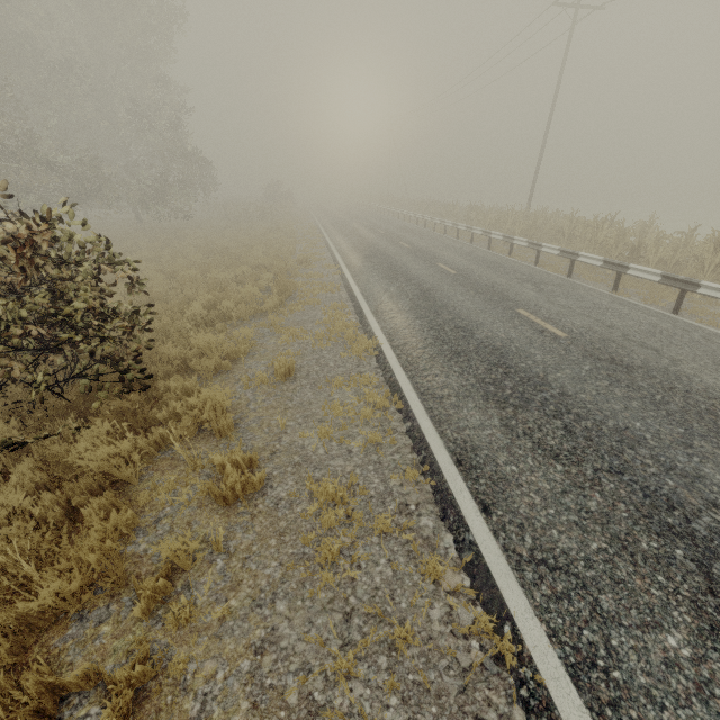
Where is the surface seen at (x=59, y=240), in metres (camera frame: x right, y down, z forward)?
(-3.80, -1.51, 4.54)

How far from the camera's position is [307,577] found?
320 cm

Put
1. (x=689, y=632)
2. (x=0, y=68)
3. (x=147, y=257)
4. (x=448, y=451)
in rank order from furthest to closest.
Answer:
(x=0, y=68)
(x=147, y=257)
(x=448, y=451)
(x=689, y=632)

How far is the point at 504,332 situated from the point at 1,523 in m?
8.05

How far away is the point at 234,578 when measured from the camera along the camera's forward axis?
126 inches

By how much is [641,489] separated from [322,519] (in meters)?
3.31

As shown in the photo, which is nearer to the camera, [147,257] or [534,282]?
[534,282]

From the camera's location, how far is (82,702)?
8.05 ft

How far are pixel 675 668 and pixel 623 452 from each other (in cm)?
229

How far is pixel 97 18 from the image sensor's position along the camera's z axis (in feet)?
72.2

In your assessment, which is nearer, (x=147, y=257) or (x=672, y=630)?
(x=672, y=630)

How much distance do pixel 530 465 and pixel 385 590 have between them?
2191 mm

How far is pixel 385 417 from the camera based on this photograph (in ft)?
17.5

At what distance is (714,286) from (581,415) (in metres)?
6.28

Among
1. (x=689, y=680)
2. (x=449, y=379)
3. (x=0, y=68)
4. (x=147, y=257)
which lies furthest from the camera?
(x=0, y=68)

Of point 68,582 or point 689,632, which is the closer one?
point 689,632

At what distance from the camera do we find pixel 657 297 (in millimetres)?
10531

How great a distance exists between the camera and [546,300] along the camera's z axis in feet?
31.3

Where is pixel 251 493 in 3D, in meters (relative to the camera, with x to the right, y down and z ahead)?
(-1.23, 1.51, 4.08)

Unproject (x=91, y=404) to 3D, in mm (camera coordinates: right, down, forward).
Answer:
(-4137, 685, 5551)

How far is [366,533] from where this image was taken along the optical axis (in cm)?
359

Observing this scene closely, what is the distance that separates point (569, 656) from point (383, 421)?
10.5 ft
